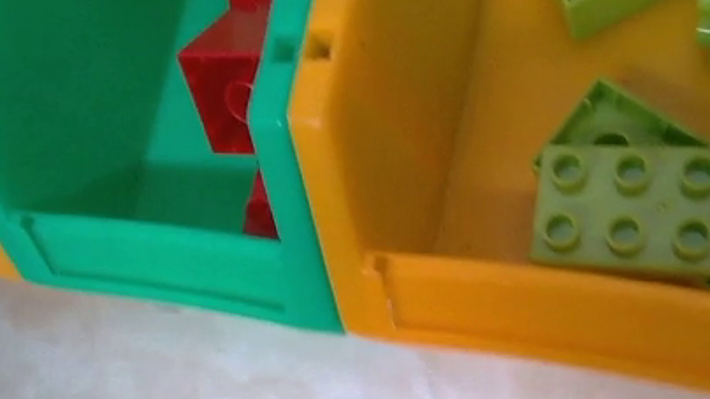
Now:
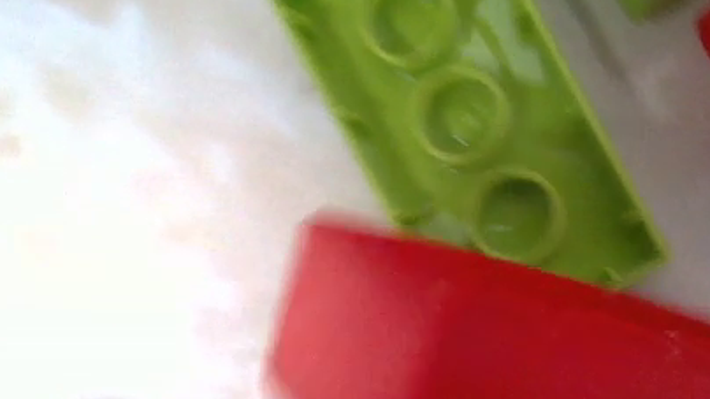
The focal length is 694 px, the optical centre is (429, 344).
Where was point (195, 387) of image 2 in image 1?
out of view
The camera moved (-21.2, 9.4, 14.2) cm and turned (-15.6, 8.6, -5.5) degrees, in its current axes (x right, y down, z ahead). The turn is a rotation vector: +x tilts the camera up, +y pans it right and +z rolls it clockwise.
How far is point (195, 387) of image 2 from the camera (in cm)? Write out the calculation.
Match in image 1: out of view, so can't triangulate
Depth by eye ~ 12.2 cm
